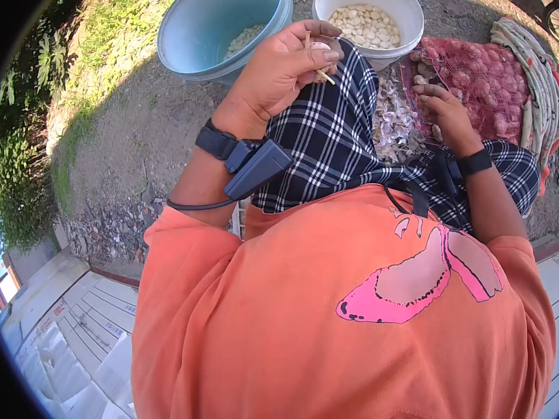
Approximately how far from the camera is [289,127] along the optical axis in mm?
260

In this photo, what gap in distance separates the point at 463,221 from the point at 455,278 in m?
0.195

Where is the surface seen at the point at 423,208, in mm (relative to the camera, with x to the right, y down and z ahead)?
(186, -1, 234)

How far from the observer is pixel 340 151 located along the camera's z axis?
265 millimetres

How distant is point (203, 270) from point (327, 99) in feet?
0.766

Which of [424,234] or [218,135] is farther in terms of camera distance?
[218,135]

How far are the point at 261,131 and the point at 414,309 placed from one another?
225mm

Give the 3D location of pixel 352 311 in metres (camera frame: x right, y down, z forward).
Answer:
(0.045, 0.065, 0.121)

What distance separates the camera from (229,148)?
0.660ft

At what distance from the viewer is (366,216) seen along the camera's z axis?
0.179 metres

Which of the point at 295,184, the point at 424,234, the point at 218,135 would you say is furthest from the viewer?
the point at 295,184

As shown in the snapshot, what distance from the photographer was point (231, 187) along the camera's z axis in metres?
0.205

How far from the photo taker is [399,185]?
0.293 meters

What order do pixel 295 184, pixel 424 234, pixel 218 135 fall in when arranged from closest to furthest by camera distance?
pixel 424 234 < pixel 218 135 < pixel 295 184

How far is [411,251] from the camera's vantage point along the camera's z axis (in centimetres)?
16.4

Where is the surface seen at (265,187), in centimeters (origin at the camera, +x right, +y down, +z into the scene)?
(-2.1, -3.2, 30.8)

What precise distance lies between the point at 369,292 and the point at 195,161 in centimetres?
20.7

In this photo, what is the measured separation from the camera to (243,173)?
0.656ft

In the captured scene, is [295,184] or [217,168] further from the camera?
[295,184]

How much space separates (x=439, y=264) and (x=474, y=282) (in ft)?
0.134

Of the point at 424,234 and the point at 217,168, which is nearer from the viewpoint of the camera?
the point at 424,234

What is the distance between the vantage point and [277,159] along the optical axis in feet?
0.646

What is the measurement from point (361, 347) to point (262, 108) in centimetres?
21.4
